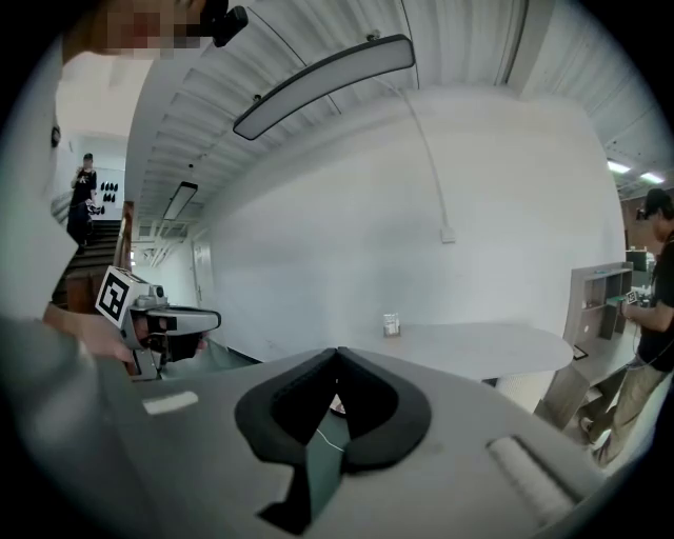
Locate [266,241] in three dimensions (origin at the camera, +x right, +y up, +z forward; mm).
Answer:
(-696, 284, 1479)

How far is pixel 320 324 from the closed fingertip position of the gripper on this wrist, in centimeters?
127.2

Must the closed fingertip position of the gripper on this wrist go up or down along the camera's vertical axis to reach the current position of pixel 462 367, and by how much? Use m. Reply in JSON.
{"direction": "down", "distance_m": 0.353}

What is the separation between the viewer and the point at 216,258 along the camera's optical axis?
200.5 cm

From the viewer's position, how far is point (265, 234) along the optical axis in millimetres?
1477

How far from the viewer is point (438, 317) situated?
912mm

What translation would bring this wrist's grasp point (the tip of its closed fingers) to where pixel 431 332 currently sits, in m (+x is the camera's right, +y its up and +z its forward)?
(0.574, -0.322, 0.741)

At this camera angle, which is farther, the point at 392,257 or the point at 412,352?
the point at 392,257

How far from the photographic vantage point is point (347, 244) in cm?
113.4

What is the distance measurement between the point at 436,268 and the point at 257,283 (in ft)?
5.408

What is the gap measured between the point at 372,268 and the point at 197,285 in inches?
131.79

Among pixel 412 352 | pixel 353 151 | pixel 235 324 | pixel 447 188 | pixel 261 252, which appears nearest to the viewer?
pixel 412 352

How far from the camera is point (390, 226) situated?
3.271 feet

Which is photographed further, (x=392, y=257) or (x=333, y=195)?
(x=333, y=195)

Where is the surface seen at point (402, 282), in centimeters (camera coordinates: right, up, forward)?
(42.9, -8.1, 99.9)

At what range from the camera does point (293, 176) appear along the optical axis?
4.191 ft

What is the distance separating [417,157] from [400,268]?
0.765 meters

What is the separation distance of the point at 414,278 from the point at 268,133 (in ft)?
5.862

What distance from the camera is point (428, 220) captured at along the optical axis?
2.929 ft

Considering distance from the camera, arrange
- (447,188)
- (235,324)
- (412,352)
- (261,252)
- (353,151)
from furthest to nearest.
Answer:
1. (235,324)
2. (261,252)
3. (353,151)
4. (447,188)
5. (412,352)

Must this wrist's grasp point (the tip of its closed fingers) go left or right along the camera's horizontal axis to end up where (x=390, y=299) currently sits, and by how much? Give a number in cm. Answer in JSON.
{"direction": "right", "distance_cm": 36.5}

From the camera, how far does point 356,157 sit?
3.386ft

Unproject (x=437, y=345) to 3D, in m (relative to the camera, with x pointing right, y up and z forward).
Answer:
(0.520, -0.394, 0.703)

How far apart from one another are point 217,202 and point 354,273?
229.3 centimetres

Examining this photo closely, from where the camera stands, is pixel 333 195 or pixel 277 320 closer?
pixel 333 195

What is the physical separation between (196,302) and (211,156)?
287.5 centimetres

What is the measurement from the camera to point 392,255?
1.011m
